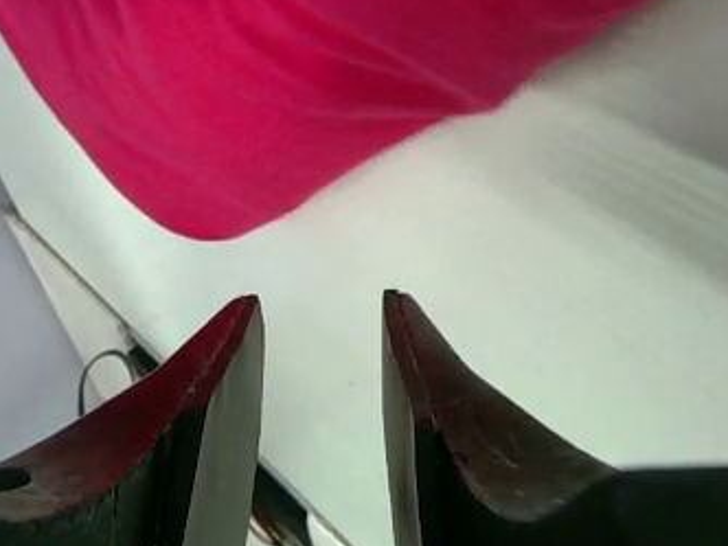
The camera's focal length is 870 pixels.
[request] which one closer to camera, the point at column 615, row 417 or the point at column 161, row 345?
[reply] the point at column 615, row 417
[request] Estimate the camera's range to the point at column 253, row 123. No need to be exact.
[reply] 8 in
[request] Could you estimate how far the point at column 31, row 457 is from the camera? No need to be exact.
[reply] 3 in
[request] I need to know: is the point at column 637, row 514 nearer the camera than the point at column 505, row 283 is? Write 1 for yes and 0 for no.
[reply] 1
